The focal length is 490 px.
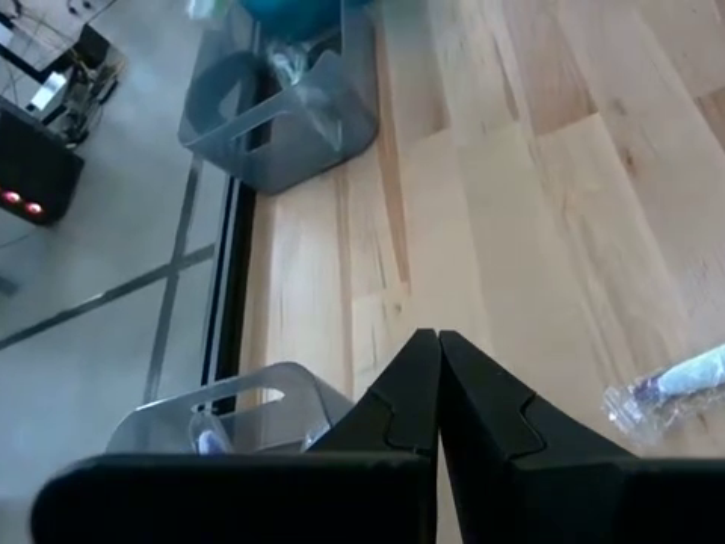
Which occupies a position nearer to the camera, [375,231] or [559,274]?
[559,274]

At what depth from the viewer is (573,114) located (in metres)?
0.296

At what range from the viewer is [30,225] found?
11.015ft

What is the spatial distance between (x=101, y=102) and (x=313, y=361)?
4228 millimetres

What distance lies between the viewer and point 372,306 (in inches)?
12.50

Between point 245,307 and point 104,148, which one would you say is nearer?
point 245,307

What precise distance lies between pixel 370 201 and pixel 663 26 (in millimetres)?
219

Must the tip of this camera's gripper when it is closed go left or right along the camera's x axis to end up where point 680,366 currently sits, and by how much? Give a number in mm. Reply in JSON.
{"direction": "right", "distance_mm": 118}

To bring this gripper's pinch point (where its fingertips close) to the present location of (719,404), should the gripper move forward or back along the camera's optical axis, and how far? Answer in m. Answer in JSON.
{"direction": "forward", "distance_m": 0.080}

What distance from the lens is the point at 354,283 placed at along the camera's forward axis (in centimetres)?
33.5

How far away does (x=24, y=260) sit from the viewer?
317.3 cm

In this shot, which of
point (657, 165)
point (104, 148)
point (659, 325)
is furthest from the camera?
point (104, 148)

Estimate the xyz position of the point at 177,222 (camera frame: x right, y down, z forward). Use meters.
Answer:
(-0.865, -0.230, 2.362)

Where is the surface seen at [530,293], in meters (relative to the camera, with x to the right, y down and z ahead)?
(0.092, 0.012, 0.259)

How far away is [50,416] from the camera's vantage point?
2.188 metres

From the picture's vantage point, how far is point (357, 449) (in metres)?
0.059

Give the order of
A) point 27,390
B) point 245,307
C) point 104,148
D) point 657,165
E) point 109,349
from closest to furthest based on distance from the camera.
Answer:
point 657,165, point 245,307, point 109,349, point 27,390, point 104,148

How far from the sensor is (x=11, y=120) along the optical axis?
3092 millimetres

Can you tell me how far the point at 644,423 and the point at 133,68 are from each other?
4340mm

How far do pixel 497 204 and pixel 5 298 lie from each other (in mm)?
3563

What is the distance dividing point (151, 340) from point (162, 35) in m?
2.782

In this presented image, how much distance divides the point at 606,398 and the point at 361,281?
0.556ft

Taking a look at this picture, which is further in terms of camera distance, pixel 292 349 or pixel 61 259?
pixel 61 259

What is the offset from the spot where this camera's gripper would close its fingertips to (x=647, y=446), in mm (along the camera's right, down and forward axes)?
(103, 54, 89)

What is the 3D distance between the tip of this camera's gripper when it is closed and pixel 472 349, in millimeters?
16

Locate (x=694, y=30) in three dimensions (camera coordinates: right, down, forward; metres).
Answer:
(0.196, -0.143, 0.274)

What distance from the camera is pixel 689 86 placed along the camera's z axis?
0.852 ft
